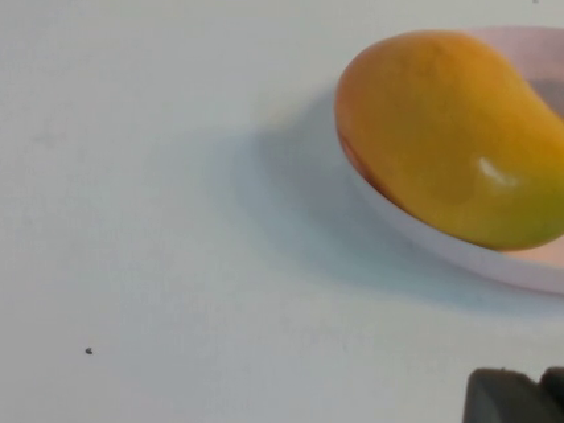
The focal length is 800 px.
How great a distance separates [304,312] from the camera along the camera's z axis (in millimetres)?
295

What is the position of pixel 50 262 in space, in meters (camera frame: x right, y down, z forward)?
(-0.092, 0.020, 0.311)

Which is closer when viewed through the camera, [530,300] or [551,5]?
[530,300]

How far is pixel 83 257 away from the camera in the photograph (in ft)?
1.031

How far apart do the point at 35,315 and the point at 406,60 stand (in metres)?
0.170

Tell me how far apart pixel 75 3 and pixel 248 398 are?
316 millimetres

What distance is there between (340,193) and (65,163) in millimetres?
126

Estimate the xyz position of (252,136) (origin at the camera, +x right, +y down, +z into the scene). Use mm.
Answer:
(-14, -36, 384)

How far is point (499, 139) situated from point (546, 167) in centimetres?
1.8

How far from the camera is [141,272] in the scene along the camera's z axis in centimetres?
30.8

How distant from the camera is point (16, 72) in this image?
42.3 centimetres

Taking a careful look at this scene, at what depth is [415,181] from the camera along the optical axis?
11.67 inches

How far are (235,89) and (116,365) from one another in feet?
0.620

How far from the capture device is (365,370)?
274 millimetres

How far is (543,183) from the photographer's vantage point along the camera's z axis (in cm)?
27.7

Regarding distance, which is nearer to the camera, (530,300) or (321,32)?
(530,300)

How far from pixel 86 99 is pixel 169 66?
2.08 inches

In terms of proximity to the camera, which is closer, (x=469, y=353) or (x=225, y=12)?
(x=469, y=353)

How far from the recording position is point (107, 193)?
1.135 ft

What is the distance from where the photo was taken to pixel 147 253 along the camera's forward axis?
12.48 inches

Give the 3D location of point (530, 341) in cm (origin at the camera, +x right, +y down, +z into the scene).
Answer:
(8.7, 4.6, 28.7)
